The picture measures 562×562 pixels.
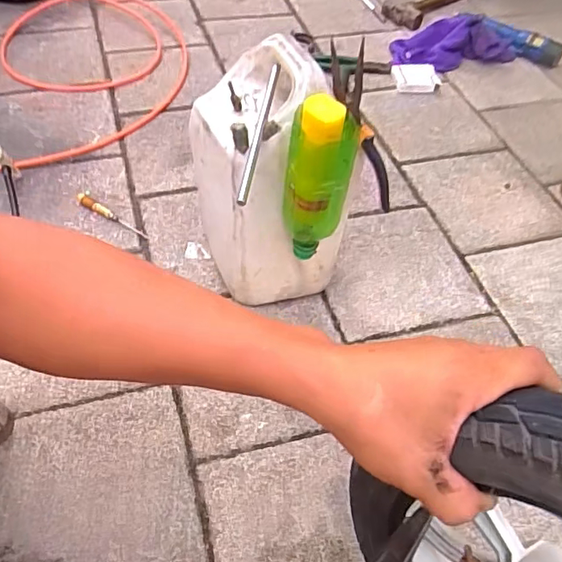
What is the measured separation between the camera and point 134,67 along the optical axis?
114.2 cm

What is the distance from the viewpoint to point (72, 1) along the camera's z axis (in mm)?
1250

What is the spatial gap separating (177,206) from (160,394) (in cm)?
35.6

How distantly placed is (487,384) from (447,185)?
74.2 cm

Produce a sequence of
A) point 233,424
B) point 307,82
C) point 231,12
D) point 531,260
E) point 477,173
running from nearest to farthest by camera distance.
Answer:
point 307,82 → point 233,424 → point 531,260 → point 477,173 → point 231,12

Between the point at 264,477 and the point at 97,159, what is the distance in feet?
2.15

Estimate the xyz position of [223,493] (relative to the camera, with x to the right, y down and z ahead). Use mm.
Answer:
(-68, 252, 576)

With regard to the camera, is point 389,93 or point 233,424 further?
point 389,93

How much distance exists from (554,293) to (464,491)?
61.8 cm

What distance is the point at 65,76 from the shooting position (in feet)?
3.77

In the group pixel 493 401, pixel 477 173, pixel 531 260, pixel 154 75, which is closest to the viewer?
pixel 493 401

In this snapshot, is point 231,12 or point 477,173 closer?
point 477,173

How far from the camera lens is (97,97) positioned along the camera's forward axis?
3.468 ft

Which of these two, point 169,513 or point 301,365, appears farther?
point 169,513

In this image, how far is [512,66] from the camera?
4.070 feet

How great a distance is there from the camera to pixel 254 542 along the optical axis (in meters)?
0.54

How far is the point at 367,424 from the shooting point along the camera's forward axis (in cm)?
28.8

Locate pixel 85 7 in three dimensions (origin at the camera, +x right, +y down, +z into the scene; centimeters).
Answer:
(-45.9, -63.2, 125.3)

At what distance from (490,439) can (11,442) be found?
1.832ft

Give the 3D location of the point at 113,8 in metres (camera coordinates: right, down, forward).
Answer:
(-0.394, -0.629, 1.253)

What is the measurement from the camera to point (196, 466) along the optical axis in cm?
59.6

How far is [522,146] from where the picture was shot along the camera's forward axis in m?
1.06

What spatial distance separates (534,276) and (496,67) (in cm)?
63.0
